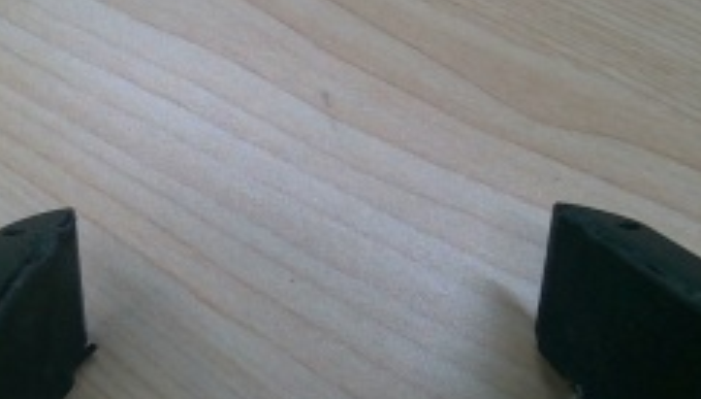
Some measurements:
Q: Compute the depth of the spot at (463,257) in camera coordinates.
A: Around 4.5 in.
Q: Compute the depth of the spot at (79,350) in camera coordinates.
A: Around 3.7 in.
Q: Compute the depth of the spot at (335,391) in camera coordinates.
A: Around 3.9 in.
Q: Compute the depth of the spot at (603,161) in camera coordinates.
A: Around 5.1 in.
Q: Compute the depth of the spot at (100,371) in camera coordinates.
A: Around 3.8 in.
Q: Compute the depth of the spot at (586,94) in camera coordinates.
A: Around 5.4 in.
